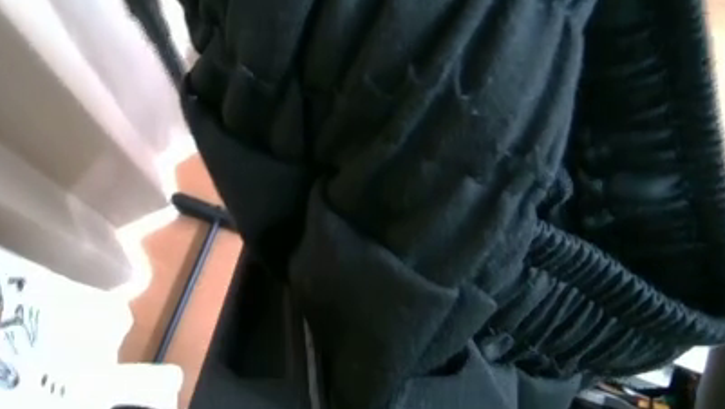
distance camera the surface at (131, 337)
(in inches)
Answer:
Its depth is about 46.9 in.
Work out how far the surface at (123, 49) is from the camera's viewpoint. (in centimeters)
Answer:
The depth is 96.3 cm.
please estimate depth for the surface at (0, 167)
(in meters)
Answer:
0.753 m.
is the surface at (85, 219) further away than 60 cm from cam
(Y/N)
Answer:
Y
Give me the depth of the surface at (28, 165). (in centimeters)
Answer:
86.1 cm, roughly.
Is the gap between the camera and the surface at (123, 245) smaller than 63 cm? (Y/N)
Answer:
N
